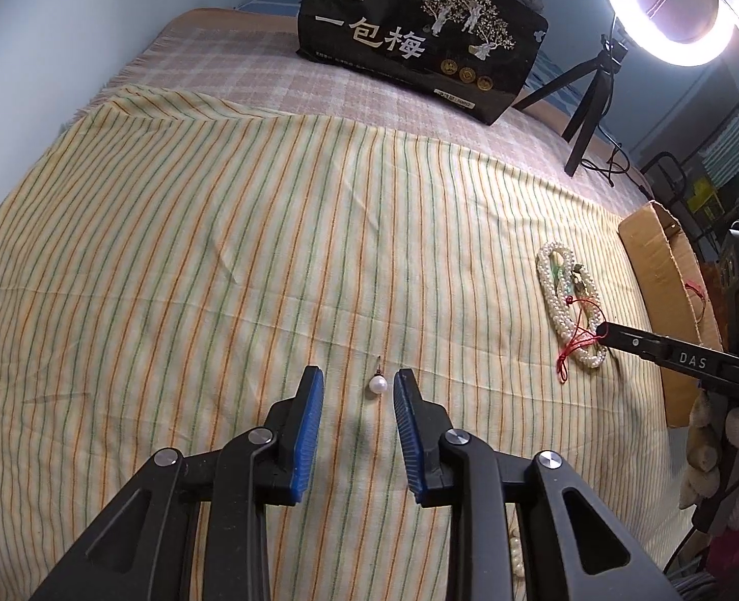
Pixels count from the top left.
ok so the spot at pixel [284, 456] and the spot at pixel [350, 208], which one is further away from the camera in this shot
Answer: spot at pixel [350, 208]
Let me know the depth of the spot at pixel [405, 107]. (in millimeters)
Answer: 249
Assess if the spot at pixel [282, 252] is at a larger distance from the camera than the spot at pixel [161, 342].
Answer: yes
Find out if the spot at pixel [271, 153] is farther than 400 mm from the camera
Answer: no
